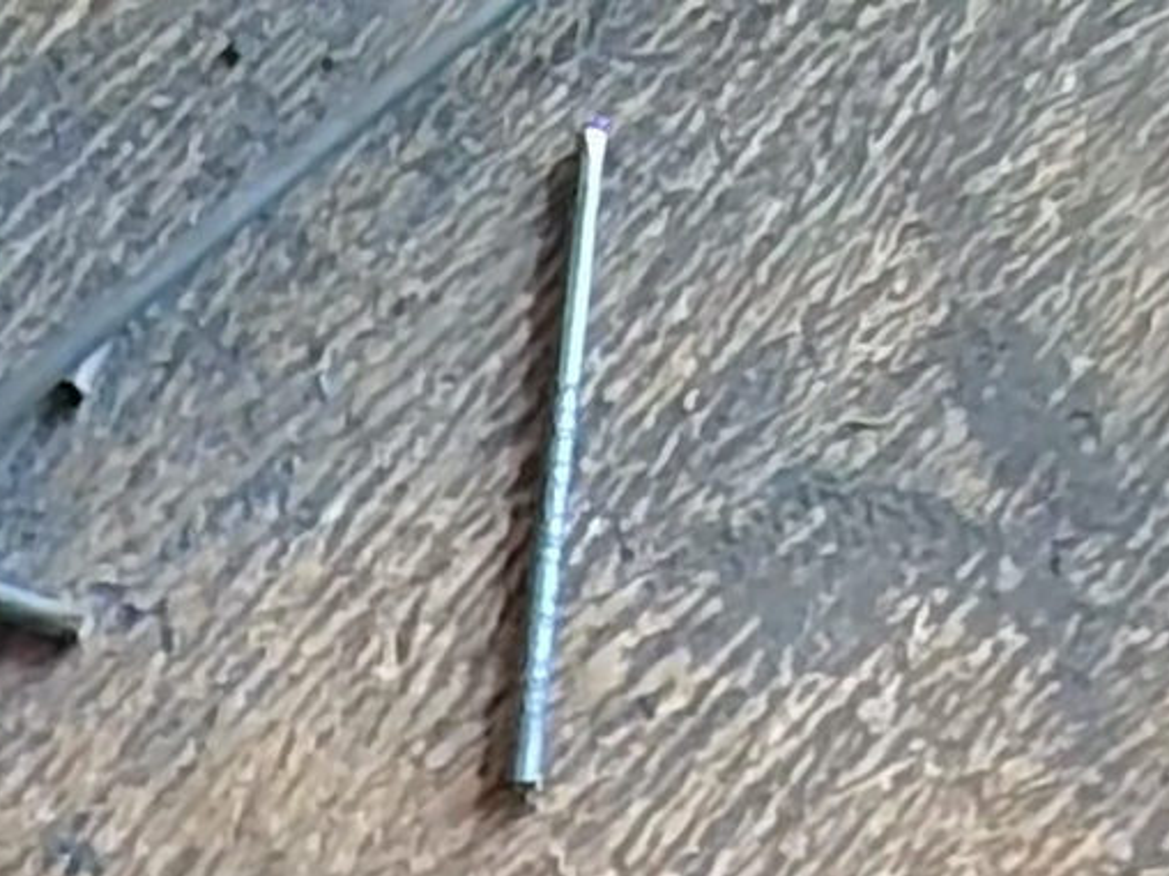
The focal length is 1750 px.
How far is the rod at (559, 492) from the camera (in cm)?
63.9
